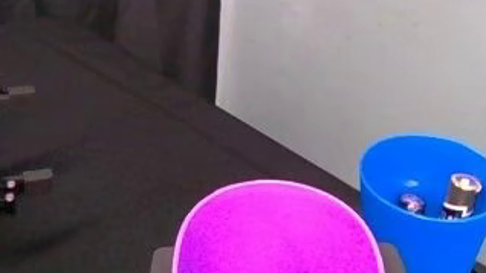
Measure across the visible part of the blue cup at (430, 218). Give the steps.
Actual size: about 5.6 cm
Opposite edges: (359, 186), (483, 242)
Apparent size = sqrt((483 - 359)^2 + (242 - 186)^2) = 136 px
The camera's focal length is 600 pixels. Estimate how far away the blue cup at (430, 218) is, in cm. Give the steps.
Depth = focal length * actual size / apparent size = 600 * 5.6 / 136 = 24.7 cm
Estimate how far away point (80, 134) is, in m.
0.617
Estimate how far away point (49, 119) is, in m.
0.642
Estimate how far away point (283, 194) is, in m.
0.163
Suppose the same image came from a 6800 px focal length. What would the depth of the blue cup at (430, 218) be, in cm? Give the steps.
Depth = focal length * actual size / apparent size = 6800 * 5.6 / 136 = 280.0 cm
